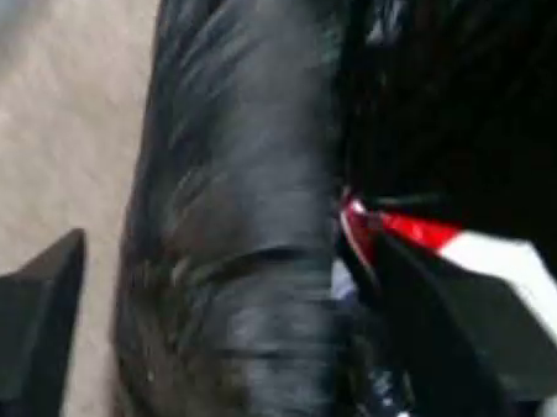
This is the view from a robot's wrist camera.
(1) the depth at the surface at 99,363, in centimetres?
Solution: 36.1 cm
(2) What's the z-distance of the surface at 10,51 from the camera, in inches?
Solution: 16.5 in
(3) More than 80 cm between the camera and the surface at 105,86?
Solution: No
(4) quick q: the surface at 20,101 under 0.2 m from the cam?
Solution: No
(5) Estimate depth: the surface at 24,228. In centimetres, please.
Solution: 37.9 cm
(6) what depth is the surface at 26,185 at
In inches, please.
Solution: 15.3 in
